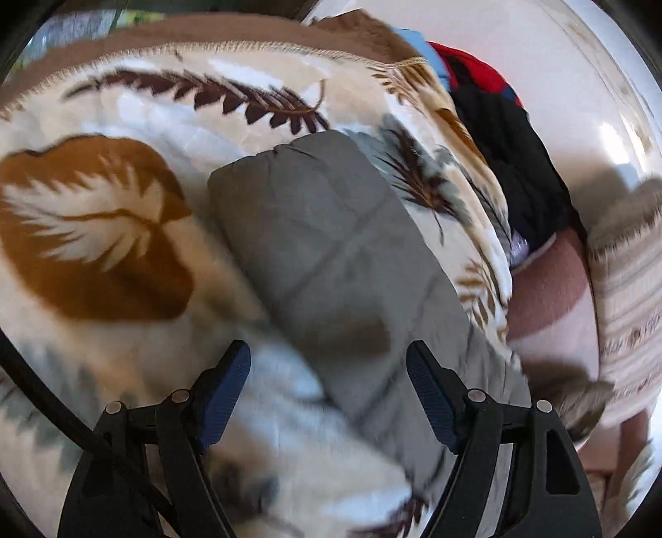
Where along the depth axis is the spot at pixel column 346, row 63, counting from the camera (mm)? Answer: 237 millimeters
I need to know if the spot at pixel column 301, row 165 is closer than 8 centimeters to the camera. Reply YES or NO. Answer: NO
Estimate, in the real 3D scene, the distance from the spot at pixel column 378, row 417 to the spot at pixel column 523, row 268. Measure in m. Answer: 0.440 meters
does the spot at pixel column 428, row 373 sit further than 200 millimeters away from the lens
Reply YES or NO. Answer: NO
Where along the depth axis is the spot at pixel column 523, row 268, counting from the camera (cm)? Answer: 38.3 centimeters
